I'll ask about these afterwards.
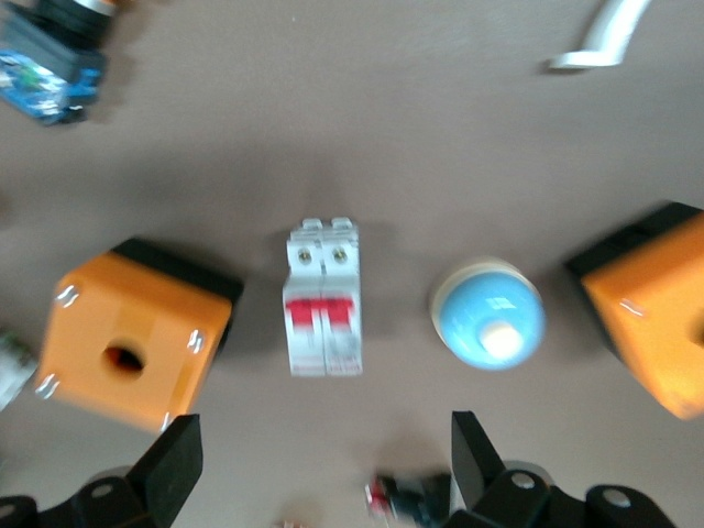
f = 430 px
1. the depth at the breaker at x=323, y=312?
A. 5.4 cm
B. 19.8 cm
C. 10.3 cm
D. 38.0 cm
B. 19.8 cm
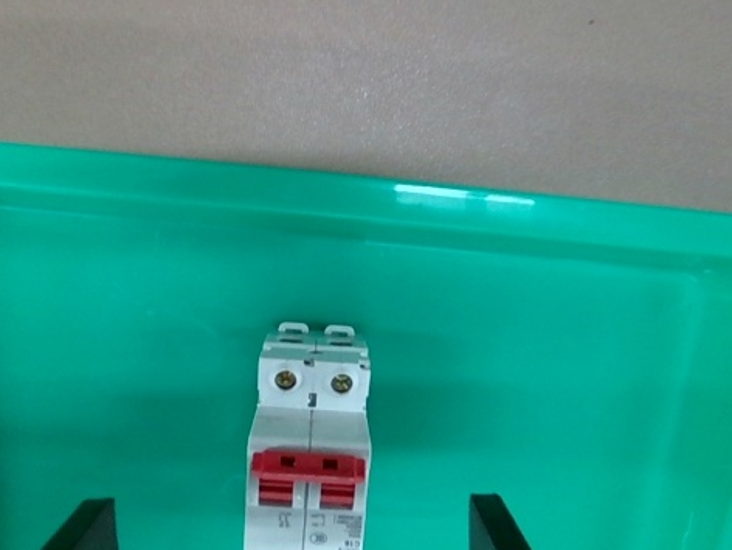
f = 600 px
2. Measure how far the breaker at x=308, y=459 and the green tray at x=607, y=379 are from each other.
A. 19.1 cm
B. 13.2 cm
B. 13.2 cm
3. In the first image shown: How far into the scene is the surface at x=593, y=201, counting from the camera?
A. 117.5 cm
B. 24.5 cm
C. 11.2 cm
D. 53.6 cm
B. 24.5 cm
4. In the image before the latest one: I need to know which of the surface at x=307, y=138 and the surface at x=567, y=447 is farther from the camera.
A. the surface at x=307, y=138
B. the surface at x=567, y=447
B. the surface at x=567, y=447
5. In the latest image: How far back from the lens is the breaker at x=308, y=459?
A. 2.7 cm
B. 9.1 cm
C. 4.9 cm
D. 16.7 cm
D. 16.7 cm
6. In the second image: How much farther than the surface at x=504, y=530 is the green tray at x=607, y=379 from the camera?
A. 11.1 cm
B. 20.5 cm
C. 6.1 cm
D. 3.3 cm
A. 11.1 cm
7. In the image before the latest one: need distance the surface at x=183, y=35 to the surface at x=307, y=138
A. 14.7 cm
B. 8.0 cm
B. 8.0 cm
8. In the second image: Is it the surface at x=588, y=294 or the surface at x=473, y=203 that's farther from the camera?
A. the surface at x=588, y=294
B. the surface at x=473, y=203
A. the surface at x=588, y=294
